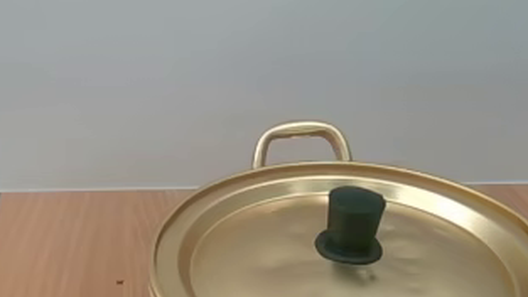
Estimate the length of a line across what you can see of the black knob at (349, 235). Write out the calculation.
Actual size: about 3.2 cm
Endpoints: (347, 264), (353, 187)
Apparent size = sqrt((353 - 347)^2 + (264 - 187)^2) = 77 px
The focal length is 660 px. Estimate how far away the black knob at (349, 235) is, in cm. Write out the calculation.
Distance = focal length * actual size / apparent size = 660 * 3.2 / 77 = 27.4 cm
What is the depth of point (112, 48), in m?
0.43
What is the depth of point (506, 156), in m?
0.48
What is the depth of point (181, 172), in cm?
48.7
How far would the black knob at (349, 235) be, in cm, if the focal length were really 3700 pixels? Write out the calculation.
Distance = focal length * actual size / apparent size = 3700 * 3.2 / 77 = 153.8 cm
